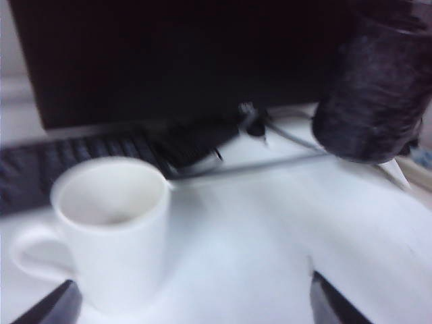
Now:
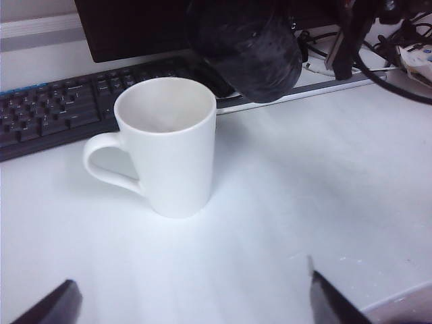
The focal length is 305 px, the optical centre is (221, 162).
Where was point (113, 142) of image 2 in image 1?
[50, 234]
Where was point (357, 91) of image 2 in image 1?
[311, 169]
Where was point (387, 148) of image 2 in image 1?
[341, 230]
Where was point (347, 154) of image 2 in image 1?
[304, 236]
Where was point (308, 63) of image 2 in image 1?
[265, 139]
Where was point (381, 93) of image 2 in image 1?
[333, 172]
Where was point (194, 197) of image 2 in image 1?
[140, 292]
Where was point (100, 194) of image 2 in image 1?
[31, 283]
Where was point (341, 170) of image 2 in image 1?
[298, 254]
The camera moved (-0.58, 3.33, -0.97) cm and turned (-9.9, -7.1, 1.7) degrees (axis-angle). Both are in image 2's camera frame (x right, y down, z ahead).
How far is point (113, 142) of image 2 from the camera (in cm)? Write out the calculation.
Match in image 1: (50, 234)
Lens distortion: small
Corrected for the turn = (50, 234) rotated by (9.9, 7.1, -1.7) degrees = (102, 182)
Parallax in y = 182 − 142 = 40 px
Pixels from centre = 182 − 162 = 20 px
Depth = (focal length × move down − pixels from centre × move ahead) / parallax = (305 × 3.33 − 20 × (-0.97)) / 40 = (1015.65 − (-19.4)) / 40 = 1035.05 / 40 = 25.9 cm
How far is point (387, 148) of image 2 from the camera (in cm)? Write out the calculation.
Match in image 1: (341, 230)
Lens distortion: small
Corrected for the turn = (341, 230) rotated by (9.9, 7.1, -1.7) degrees = (385, 174)
Parallax in y = 174 − 148 = 26 px
Pixels from centre = 174 − 162 = 12 px
Depth = (focal length × move down − pixels from centre × move ahead) / parallax = (305 × 3.33 − 12 × (-0.97)) / 26 = (1015.65 − (-11.64)) / 26 = 1027.29 / 26 = 39.5 cm
